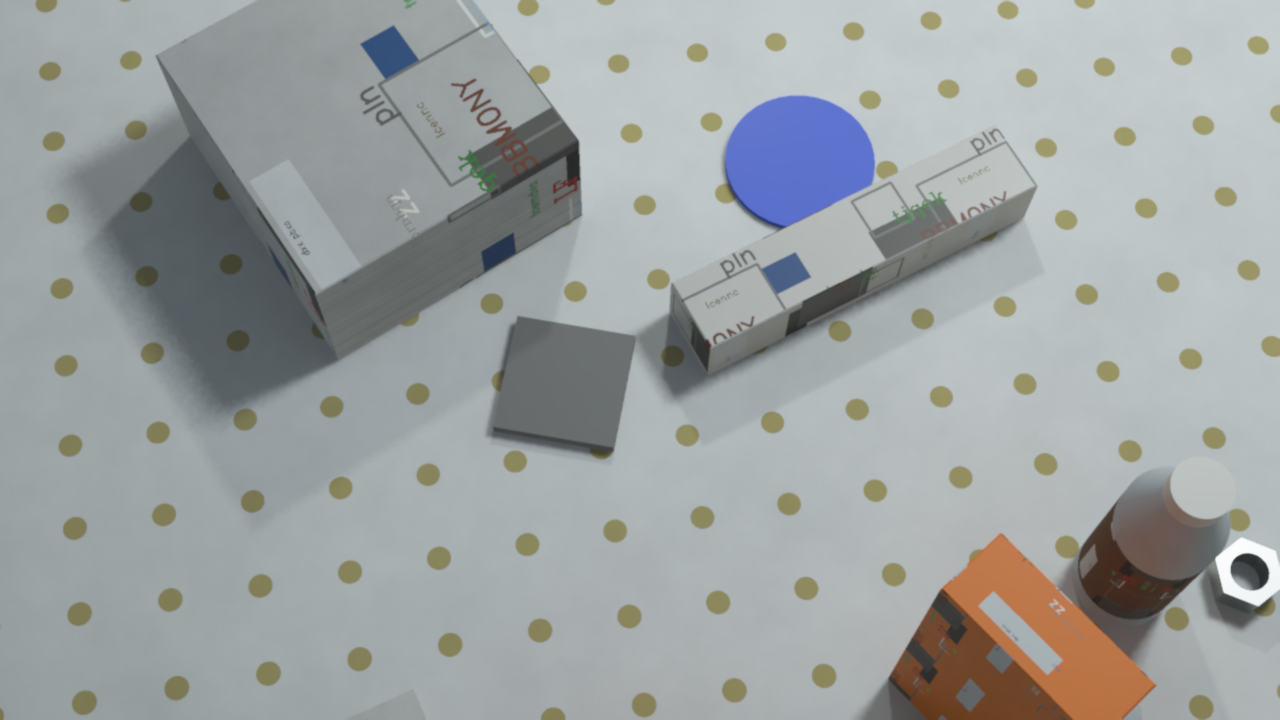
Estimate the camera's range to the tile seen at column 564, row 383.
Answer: 103.7 cm.
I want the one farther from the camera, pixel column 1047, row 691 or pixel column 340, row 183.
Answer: Pixel column 340, row 183.
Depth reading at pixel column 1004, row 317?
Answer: 106.2 cm.
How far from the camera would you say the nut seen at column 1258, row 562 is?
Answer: 99.9 cm.
